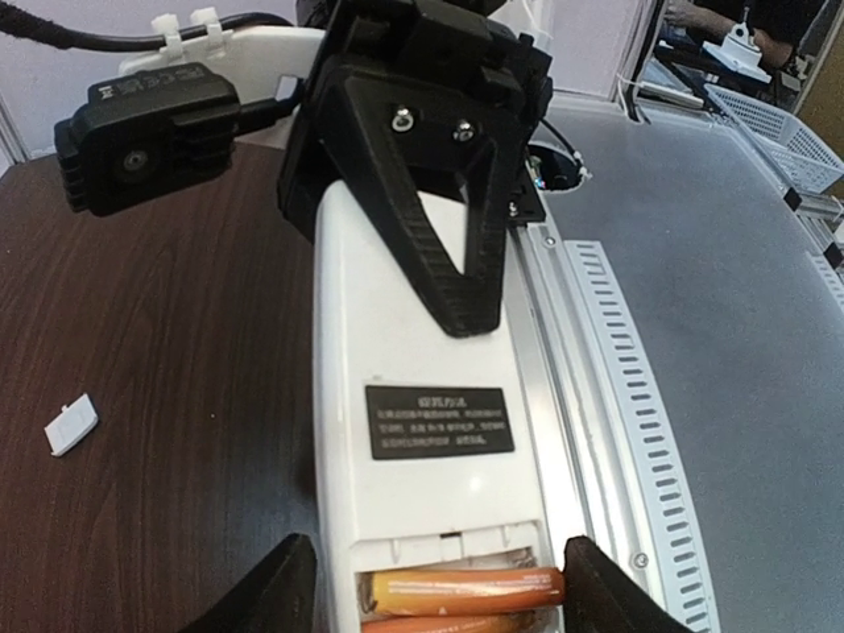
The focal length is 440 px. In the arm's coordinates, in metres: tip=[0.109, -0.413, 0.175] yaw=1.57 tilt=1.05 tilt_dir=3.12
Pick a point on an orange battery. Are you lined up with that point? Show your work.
Orange battery: pixel (414, 592)
Spot straight below the gripper: (438, 559)
Offset right in the image ≈ -0.005 m
Offset up in the image ≈ -0.008 m
Image right, in the arm's axes = (cos(yaw), sin(yaw)) = (cos(1.57), sin(1.57)) = (0.001, 1.000)
Image up, in the arm's axes = (-sin(yaw), cos(yaw)) = (-1.000, 0.001)
Move = offset right × image right + offset up × image up = -0.005 × (0.001, 1.000) + (-0.008) × (-1.000, 0.001) = (0.008, -0.005) m
Target = tip + move = (0.109, -0.413) + (0.008, -0.005) = (0.117, -0.418) m
Distance to move = √(0.008² + (-0.005)²) = 0.009 m
Lined up (within 0.02 m)? 0.009 < 0.02, so yes
